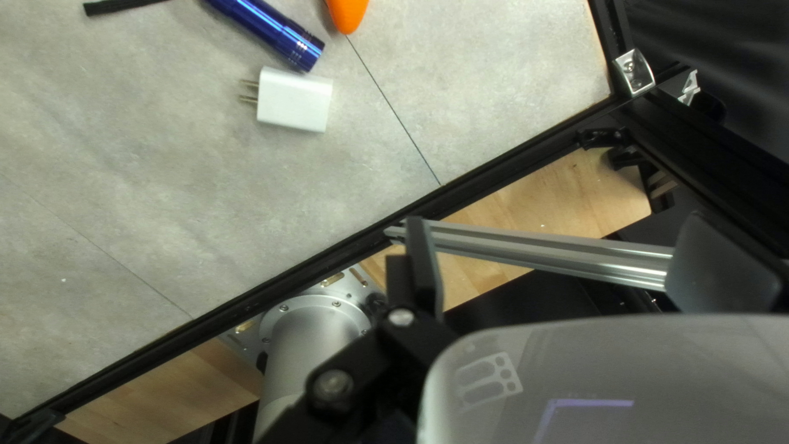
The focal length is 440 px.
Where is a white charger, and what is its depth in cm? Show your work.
Pixel: (291, 100)
Opposite edges: (280, 124), (289, 72)
Size in pixels = √((289 - 280)² + (124 - 72)²) = 53 px
Actual size ≈ 3.9 cm
Depth = focal length × actual size / size in pixels = 440 × 3.9 / 53 = 32.4 cm
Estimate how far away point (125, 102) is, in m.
0.342
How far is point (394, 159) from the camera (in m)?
0.386
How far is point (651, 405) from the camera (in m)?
0.067
